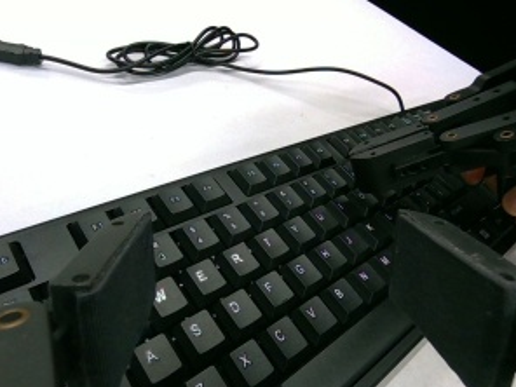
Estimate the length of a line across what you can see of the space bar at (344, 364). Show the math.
Actual size ~ 1.7 cm
Edges: (328, 346), (357, 378)
Size in pixels = sqrt((357 - 328)**2 + (378 - 346)**2) = 43 px
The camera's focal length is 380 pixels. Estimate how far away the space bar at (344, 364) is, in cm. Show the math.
Depth = focal length * actual size / size in pixels = 380 * 1.7 / 43 = 15.0 cm
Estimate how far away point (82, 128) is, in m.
0.227
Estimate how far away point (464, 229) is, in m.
0.233
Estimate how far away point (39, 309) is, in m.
0.070
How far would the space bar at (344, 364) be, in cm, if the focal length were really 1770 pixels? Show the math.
Depth = focal length * actual size / size in pixels = 1770 * 1.7 / 43 = 70.0 cm
